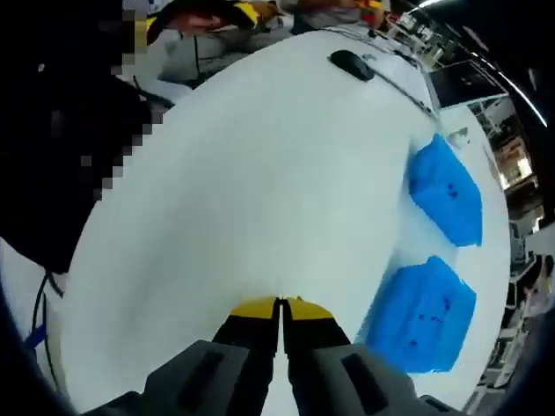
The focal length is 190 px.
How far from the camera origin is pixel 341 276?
16.2 centimetres

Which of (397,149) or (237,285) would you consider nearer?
(237,285)

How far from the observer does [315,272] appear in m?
0.160

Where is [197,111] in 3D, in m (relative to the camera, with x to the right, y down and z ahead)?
(-0.100, -0.121, 0.195)

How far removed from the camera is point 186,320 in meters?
0.129

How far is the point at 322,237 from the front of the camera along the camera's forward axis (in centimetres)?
17.1

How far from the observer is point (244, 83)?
0.221 m

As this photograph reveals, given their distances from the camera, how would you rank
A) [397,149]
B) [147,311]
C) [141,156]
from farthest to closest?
[397,149] > [141,156] > [147,311]

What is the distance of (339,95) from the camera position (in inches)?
9.56

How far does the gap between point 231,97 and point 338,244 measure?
0.720 ft

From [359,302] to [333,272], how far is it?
1.75 inches

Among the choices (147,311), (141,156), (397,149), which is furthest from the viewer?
(397,149)

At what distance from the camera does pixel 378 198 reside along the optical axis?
0.195m

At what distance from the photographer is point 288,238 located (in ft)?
0.546

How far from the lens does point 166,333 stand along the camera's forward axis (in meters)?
0.121

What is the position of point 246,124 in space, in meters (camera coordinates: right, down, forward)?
(-0.036, -0.096, 0.198)

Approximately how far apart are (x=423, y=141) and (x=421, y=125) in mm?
56

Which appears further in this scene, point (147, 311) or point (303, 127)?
point (303, 127)

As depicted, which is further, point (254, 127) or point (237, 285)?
point (254, 127)

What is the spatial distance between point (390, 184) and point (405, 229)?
0.199 feet

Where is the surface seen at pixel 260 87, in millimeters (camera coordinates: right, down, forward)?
(-24, -169, 221)

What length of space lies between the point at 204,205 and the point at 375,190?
186mm

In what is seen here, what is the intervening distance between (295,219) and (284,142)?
86 mm
